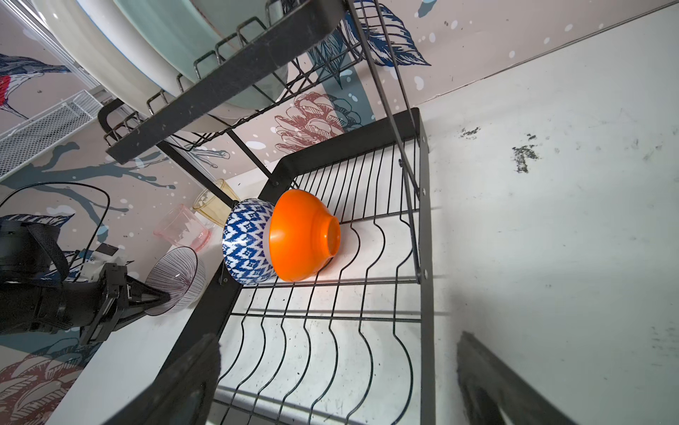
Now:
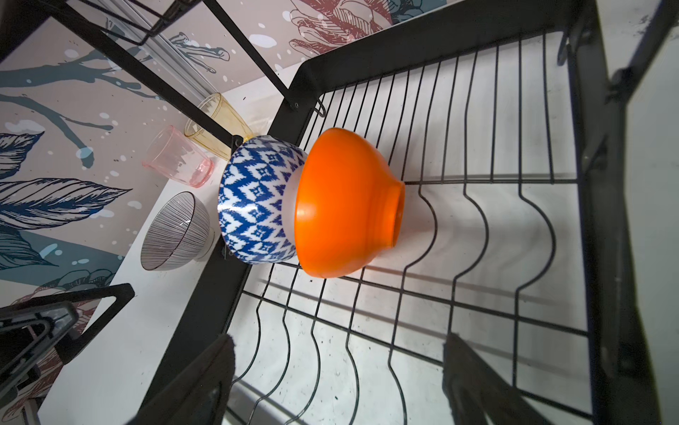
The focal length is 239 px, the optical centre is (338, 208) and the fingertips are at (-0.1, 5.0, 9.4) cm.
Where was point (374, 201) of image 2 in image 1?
[314, 225]
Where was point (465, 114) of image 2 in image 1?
[376, 182]
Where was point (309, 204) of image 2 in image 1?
[277, 230]
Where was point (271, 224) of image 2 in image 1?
[255, 246]
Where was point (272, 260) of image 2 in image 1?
[255, 277]
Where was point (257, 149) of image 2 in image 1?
[249, 204]
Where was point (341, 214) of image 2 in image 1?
[295, 231]
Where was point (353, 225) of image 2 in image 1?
[302, 237]
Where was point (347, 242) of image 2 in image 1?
[300, 251]
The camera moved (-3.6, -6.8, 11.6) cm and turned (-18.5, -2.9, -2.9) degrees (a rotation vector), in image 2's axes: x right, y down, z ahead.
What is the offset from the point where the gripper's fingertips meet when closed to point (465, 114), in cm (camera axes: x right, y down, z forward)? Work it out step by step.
Match in image 1: (376, 182)
Lens distortion: small
Without the rotation = (376, 182) rotated by (18.5, 2.9, 2.9) degrees = (396, 100)
Parallax in x = 396 - 465 = -69 px
Pixels from centre = 396 - 338 = 58 px
Depth = (focal length * move right - pixels from centre * move ahead) / parallax = (239 * (-3.6) - 58 * 11.6) / (-69) = (-860.4 - 672.8) / (-69) = -1533.2 / (-69) = 22.2 cm
Right of the camera ~ 11.8 cm
Down from the camera ~ -8.3 cm
Offset = (right, down, depth) - fingertips = (11.8, -8.3, 22.2) - (-0.1, 5.0, 9.4) = (11.9, -13.3, 12.8) cm
Would the fingertips close on that exact spot? no
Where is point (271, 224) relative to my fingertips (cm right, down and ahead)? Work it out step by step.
Match in image 1: (255, 246)
Lens distortion: small
Without the rotation = (255, 246) rotated by (18.5, 2.9, 2.9) degrees = (268, 164)
Parallax in y = 164 - 224 = -60 px
Pixels from centre = 164 - 208 = -44 px
Depth = (focal length * move down - pixels from centre * move ahead) / parallax = (239 * (-6.8) - (-44) * 11.6) / (-60) = (-1625.2 - (-510.4)) / (-60) = -1114.8 / (-60) = 18.6 cm
Right of the camera ~ -5.3 cm
Down from the camera ~ 1.1 cm
Offset = (right, down, depth) - fingertips = (-5.3, 1.1, 18.6) - (-0.1, 5.0, 9.4) = (-5.2, -3.9, 9.2) cm
Would the fingertips close on that exact spot? no
